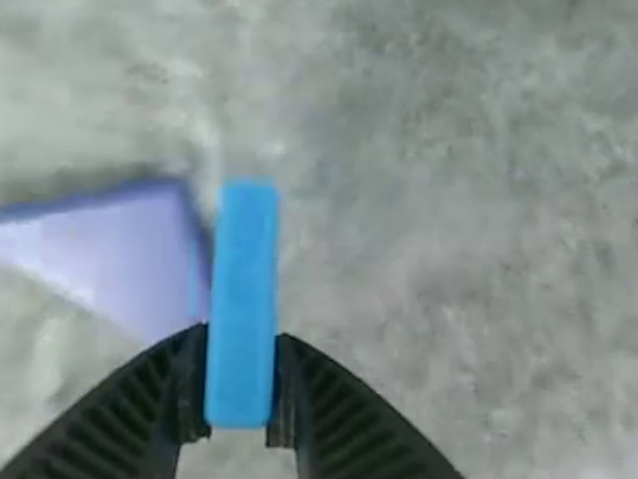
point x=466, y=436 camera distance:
18 centimeters
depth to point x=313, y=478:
10 centimeters
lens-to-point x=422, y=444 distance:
10 centimeters
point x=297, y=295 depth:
16 centimeters
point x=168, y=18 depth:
13 centimeters
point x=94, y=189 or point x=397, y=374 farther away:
Point x=397, y=374
